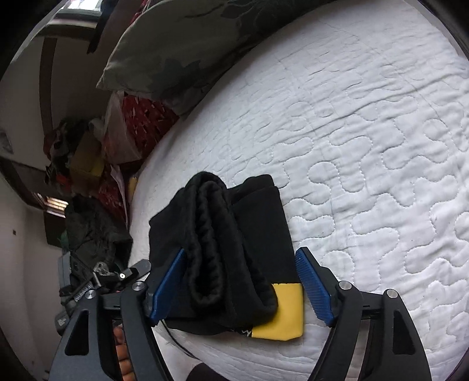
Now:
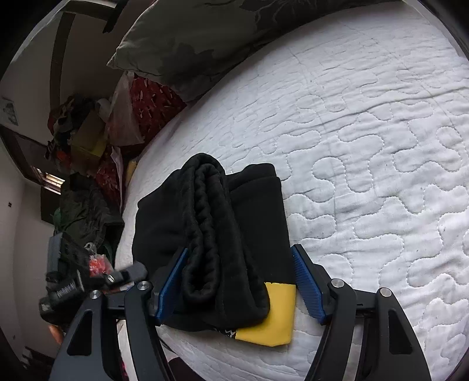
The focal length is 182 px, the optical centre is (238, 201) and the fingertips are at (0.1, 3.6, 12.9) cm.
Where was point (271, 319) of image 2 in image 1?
[281, 316]
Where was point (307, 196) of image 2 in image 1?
[305, 200]
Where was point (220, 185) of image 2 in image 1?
[222, 199]
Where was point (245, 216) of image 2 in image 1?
[251, 224]
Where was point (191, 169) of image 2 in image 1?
[193, 187]
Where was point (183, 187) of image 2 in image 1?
[186, 203]
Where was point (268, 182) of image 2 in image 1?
[268, 192]
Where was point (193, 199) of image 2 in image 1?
[194, 213]
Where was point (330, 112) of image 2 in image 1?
[320, 118]
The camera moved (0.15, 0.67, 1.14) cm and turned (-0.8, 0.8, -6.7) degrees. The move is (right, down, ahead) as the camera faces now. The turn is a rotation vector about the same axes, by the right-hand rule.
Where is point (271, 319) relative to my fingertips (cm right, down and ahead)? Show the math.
Same point in image 1: (281, 316)
Lens distortion: too large to triangulate
Depth by eye ~ 8.4 cm
Right of the camera ~ 1.8 cm
Down from the camera ~ 6.6 cm
From the fingertips = (right, down, depth) - fingertips = (1.8, 6.6, 8.4) - (0.1, 3.6, 12.9) = (1.7, 3.0, -4.5) cm
Between the fingers? no
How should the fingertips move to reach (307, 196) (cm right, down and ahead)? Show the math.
Same point in image 1: (305, 200)
Lens distortion: small
With the camera's turn undone = (305, 200) rotated by (0.8, -0.8, 6.7) degrees = (302, 205)
Shift in y = 205 - 196 = 9 px, too small to triangulate
Depth by eye ~ 11.3 cm
Right of the camera ~ 4.5 cm
Down from the camera ~ -0.3 cm
From the fingertips = (right, down, depth) - fingertips = (4.5, -0.3, 11.3) - (0.1, 3.6, 12.9) = (4.4, -3.9, -1.6) cm
Between the fingers? no
